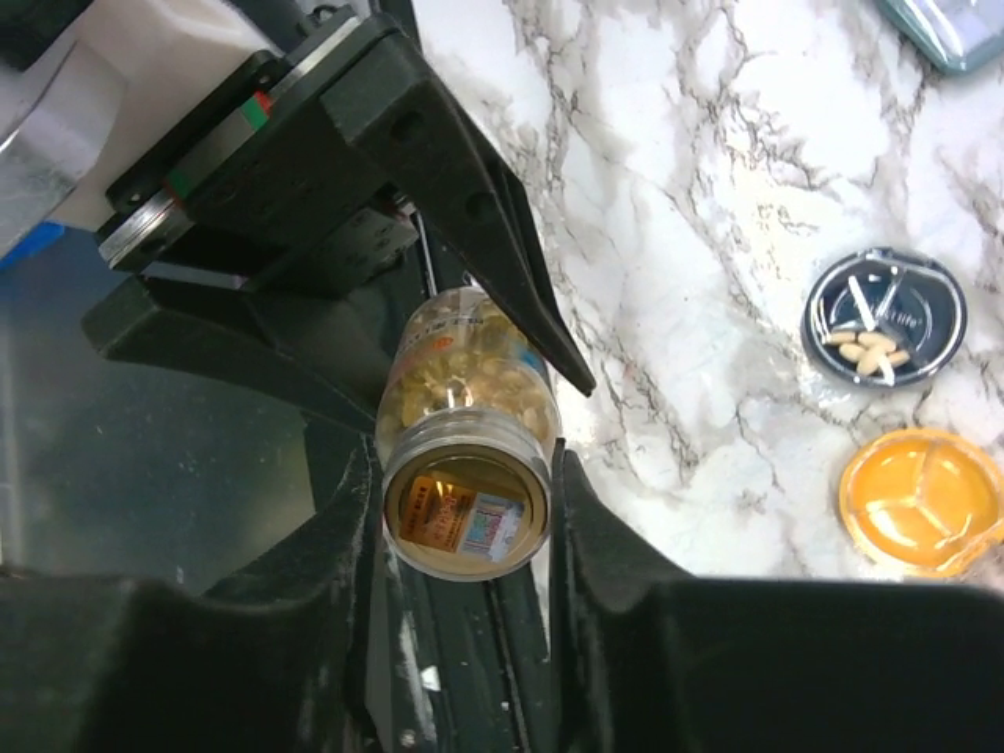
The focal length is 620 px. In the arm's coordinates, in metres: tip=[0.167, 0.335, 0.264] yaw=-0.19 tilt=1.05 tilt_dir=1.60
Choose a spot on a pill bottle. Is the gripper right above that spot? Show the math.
Pill bottle: at (468, 427)
Spot straight below the gripper: (481, 461)
Error right in the image ≈ 0.002 m
Error up in the image ≈ 0.007 m
Image right, in the arm's axes = (cos(yaw), sin(yaw)) = (cos(-0.19), sin(-0.19)) = (0.982, -0.189)
Image up, in the arm's axes = (-sin(yaw), cos(yaw)) = (0.189, 0.982)
Move = error right × image right + error up × image up = 0.002 × (0.982, -0.189) + 0.007 × (0.189, 0.982) = (0.003, 0.006) m
Goal = tip + move = (0.167, 0.335) + (0.003, 0.006) = (0.170, 0.341) m
Length of the move = √(0.003² + 0.006²) = 0.007 m
Lined up (within 0.02 m)? 0.007 < 0.02, so yes
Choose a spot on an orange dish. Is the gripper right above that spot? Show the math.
Orange dish: at (921, 502)
Spot straight below the gripper: (481, 461)
Error right in the image ≈ 0.146 m
Error up in the image ≈ -0.023 m
Image right, in the arm's axes = (cos(yaw), sin(yaw)) = (cos(-0.19), sin(-0.19)) = (0.982, -0.189)
Image up, in the arm's axes = (-sin(yaw), cos(yaw)) = (0.189, 0.982)
Move = error right × image right + error up × image up = 0.146 × (0.982, -0.189) + (-0.023) × (0.189, 0.982) = (0.139, -0.050) m
Goal = tip + move = (0.167, 0.335) + (0.139, -0.050) = (0.306, 0.285) m
Length of the move = √(0.139² + (-0.050)²) = 0.148 m
Lined up (within 0.02 m)? 0.148 ≥ 0.02, so no
